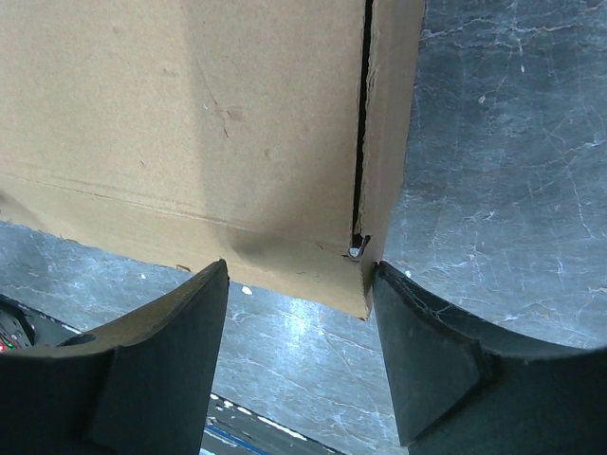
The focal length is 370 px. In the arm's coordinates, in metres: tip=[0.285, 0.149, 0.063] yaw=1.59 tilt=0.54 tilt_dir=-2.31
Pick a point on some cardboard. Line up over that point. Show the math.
Cardboard: pixel (184, 133)
Where the gripper would land: (298, 270)
Error right in the image ≈ -0.036 m
Error up in the image ≈ 0.056 m
Image right, in the arm's axes = (cos(yaw), sin(yaw)) = (cos(1.59), sin(1.59)) = (-0.019, 1.000)
Image up, in the arm's axes = (-sin(yaw), cos(yaw)) = (-1.000, -0.019)
Move = error right × image right + error up × image up = -0.036 × (-0.019, 1.000) + 0.056 × (-1.000, -0.019) = (-0.055, -0.037) m
Goal = tip + move = (0.285, 0.149) + (-0.055, -0.037) = (0.230, 0.112) m
Distance to move = √((-0.055)² + (-0.037)²) = 0.066 m
Lined up before the move (within 0.02 m)? 0.066 ≥ 0.02, so no
